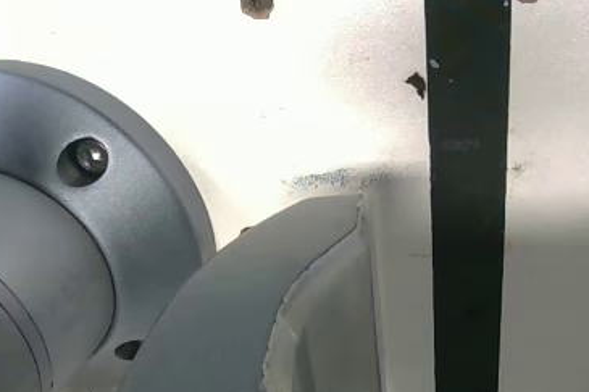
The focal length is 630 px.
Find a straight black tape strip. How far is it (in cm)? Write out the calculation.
Location: (467, 179)
Opposite edges: (429, 183), (505, 185)
Span in the image = √((505 - 429)² + (185 - 183)²) = 76 px
Physical span ≈ 2.0 cm
Depth = focal length · physical span / span in the image = 630 · 2.0 / 76 = 16.6 cm
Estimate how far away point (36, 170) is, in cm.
16.3
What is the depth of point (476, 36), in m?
0.150
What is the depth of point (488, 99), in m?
0.157
